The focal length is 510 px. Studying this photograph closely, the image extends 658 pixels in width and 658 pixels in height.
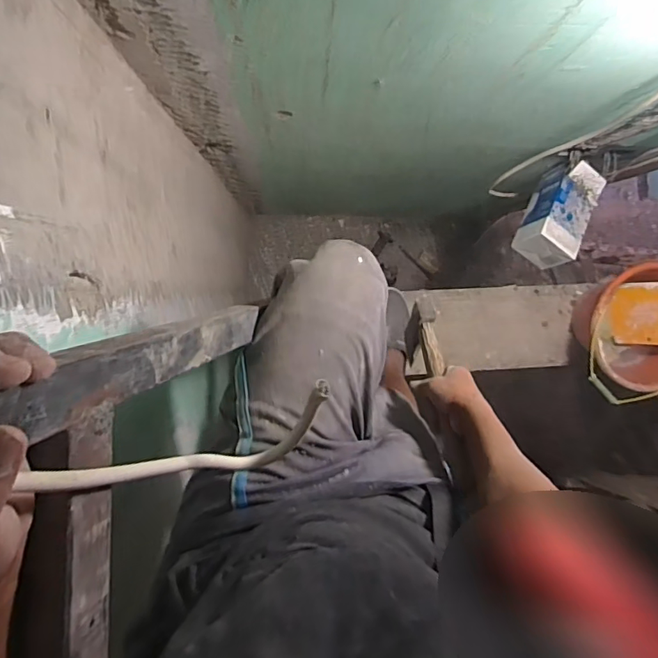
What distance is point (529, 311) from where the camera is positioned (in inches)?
53.85

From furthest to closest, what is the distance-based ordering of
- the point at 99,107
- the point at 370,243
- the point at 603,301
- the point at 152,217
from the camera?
the point at 370,243 → the point at 603,301 → the point at 152,217 → the point at 99,107

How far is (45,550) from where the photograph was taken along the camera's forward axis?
0.992ft

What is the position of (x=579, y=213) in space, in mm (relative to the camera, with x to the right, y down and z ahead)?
(594, -275, 1128)

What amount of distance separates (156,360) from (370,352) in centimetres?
27.0

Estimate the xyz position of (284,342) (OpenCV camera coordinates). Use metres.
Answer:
(-0.045, 0.010, 0.546)

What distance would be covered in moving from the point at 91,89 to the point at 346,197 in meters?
1.81

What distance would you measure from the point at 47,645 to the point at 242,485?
0.23 m

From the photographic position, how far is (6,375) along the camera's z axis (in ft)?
0.79

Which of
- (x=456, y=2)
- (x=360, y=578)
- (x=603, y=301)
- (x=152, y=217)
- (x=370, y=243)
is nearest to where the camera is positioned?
(x=360, y=578)

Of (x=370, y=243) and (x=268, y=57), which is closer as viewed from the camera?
(x=268, y=57)

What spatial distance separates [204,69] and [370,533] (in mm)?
632

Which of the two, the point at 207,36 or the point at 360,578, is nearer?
the point at 360,578

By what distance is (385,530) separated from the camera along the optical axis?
0.52 m

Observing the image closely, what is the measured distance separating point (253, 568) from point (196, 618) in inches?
2.04

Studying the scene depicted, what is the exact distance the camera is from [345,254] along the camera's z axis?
1.876 feet

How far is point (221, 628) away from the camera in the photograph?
13.45 inches

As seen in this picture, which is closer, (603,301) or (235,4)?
(235,4)

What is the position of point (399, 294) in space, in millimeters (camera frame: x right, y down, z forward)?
(184, -95, 1274)

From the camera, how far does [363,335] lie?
56.5 cm

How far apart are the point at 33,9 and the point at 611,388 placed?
4.116 feet

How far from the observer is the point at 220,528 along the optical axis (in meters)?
0.53

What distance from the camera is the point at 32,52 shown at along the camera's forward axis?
440 millimetres
